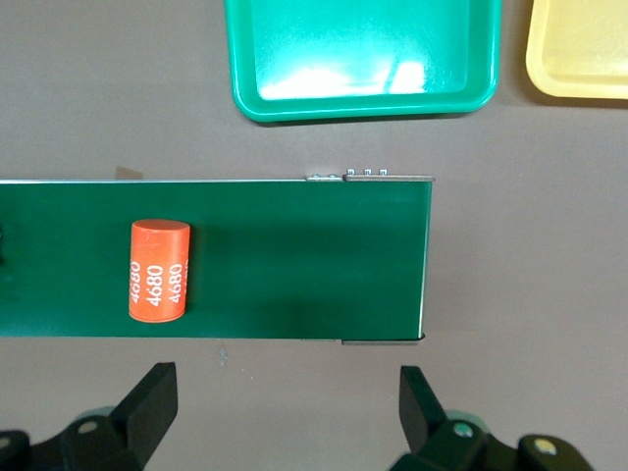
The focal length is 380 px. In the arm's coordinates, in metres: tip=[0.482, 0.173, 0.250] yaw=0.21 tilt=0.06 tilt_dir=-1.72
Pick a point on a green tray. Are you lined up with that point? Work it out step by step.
Green tray: at (297, 259)
Going straight down, the gripper lands at: (306, 267)
Error right in the image ≈ -0.009 m
Error up in the image ≈ 0.008 m
Image right, in the arm's axes = (cos(yaw), sin(yaw)) = (cos(0.21), sin(0.21)) = (0.978, 0.208)
Image up, in the arm's axes = (-sin(yaw), cos(yaw)) = (-0.208, 0.978)
Move = error right · image right + error up · image up = -0.009 · (0.978, 0.208) + 0.008 · (-0.208, 0.978) = (-0.010, 0.006) m
Goal = tip + move = (0.482, 0.173) + (-0.010, 0.006) = (0.472, 0.179) m
Distance to move = √((-0.010)² + 0.006²) = 0.012 m
Lined up (within 0.02 m)? 0.012 < 0.02, so yes
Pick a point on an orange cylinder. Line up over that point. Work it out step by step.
Orange cylinder: at (160, 240)
Going straight down, the gripper lands at: (306, 267)
Error right in the image ≈ -0.119 m
Error up in the image ≈ 0.032 m
Image right, in the arm's axes = (cos(yaw), sin(yaw)) = (cos(0.21), sin(0.21)) = (0.978, 0.208)
Image up, in the arm's axes = (-sin(yaw), cos(yaw)) = (-0.208, 0.978)
Move = error right · image right + error up · image up = -0.119 · (0.978, 0.208) + 0.032 · (-0.208, 0.978) = (-0.123, 0.007) m
Goal = tip + move = (0.482, 0.173) + (-0.123, 0.007) = (0.359, 0.180) m
Distance to move = √((-0.123)² + 0.007²) = 0.123 m
Lined up already (within 0.02 m)? 0.123 ≥ 0.02, so no
